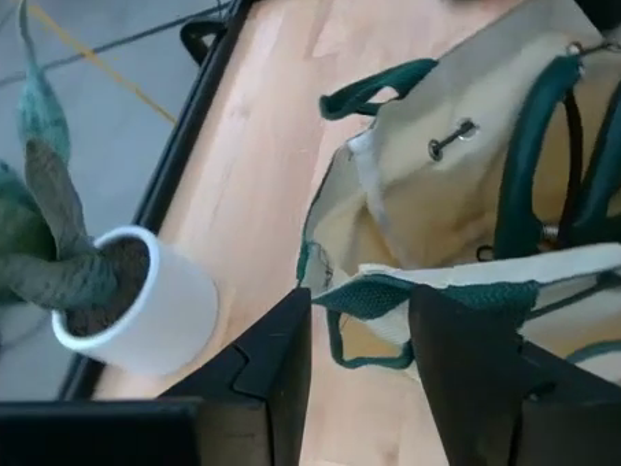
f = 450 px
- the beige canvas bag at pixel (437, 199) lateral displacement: 5.1 centimetres to the right
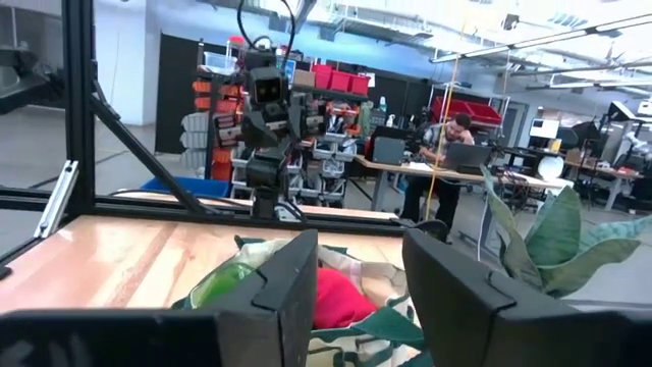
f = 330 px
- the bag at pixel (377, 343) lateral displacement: 2.4 centimetres to the right
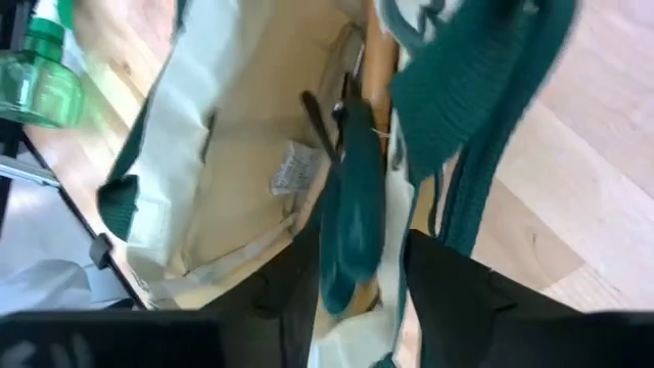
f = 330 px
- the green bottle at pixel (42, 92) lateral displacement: 31.9 centimetres to the left
